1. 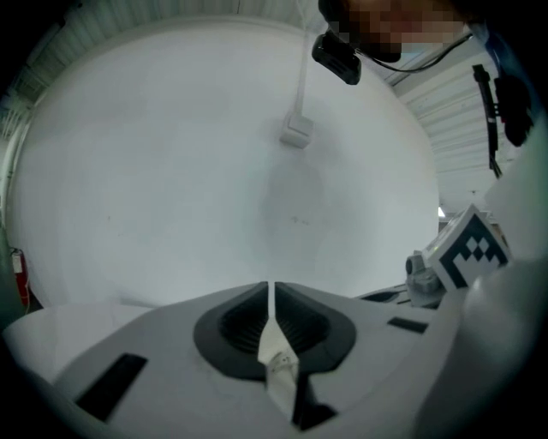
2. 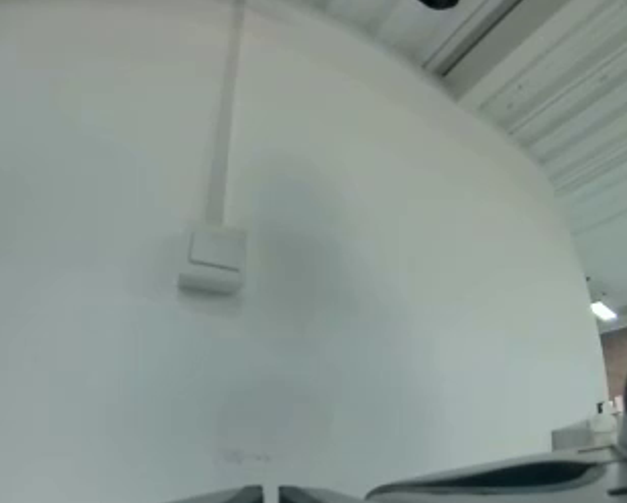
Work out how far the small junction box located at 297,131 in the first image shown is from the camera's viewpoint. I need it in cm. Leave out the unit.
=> 31.8
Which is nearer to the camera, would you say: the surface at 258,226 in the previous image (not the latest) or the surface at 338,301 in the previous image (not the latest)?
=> surface at 338,301 in the previous image (not the latest)
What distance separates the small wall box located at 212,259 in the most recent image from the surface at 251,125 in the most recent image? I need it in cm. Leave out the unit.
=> 34.4
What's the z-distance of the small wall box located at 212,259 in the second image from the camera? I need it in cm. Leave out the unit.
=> 38.7
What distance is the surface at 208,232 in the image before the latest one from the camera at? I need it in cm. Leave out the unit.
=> 30.5
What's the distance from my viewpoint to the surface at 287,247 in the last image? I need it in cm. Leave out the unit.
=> 51.0
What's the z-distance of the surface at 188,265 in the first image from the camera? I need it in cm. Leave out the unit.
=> 29.1
